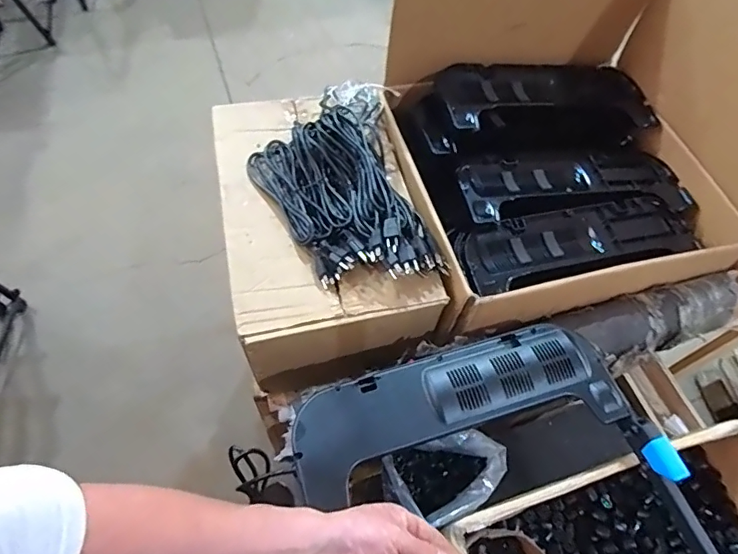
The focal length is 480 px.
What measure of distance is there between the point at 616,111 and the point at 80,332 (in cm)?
173.7

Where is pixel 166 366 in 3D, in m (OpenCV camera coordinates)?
(-0.751, 0.332, 1.770)

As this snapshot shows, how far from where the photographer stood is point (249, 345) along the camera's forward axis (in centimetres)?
72.5

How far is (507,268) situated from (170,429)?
1.406 m

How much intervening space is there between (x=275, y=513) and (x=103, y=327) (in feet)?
4.844

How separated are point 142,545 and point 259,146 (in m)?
0.718

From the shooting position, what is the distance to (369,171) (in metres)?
0.829

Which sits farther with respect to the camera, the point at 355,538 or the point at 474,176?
the point at 474,176

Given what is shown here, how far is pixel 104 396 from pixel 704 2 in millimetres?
1983

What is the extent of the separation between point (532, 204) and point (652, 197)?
10.40 inches

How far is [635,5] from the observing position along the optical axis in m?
1.002

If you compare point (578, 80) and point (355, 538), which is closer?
point (355, 538)

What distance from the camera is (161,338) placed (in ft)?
5.827

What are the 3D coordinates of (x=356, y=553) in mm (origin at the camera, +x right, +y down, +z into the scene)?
(-12, 269, 465)

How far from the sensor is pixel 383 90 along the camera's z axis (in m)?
1.015

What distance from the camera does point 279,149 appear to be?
3.019 ft

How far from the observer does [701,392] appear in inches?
66.00

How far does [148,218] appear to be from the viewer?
6.672 feet

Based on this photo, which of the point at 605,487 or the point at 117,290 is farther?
the point at 117,290

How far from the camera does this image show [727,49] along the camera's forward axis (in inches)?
35.19

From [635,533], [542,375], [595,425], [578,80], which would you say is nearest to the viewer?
[542,375]

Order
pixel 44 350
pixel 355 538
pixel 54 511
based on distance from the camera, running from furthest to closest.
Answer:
pixel 44 350
pixel 355 538
pixel 54 511

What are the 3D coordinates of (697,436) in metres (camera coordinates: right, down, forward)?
(0.511, 0.248, 0.742)
